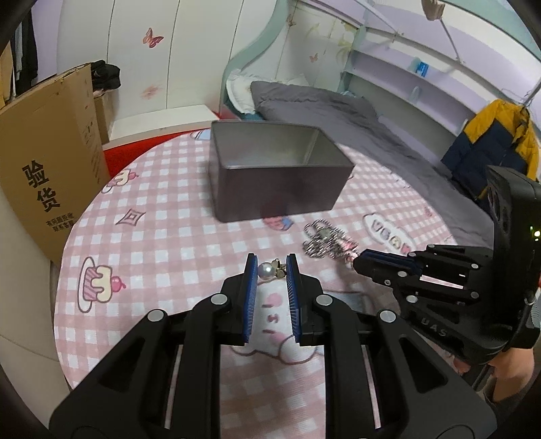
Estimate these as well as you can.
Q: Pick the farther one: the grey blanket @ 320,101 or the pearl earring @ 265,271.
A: The grey blanket is the farther one.
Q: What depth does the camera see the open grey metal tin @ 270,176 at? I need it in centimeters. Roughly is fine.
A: Approximately 18 centimeters.
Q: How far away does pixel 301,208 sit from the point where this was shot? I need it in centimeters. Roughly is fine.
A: Approximately 23 centimeters.
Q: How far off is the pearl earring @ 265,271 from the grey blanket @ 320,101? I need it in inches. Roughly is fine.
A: About 54 inches.
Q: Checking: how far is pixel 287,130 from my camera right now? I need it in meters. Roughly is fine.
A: Roughly 0.25 meters.
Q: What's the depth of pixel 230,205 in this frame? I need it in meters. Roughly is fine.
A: The depth is 0.19 meters.
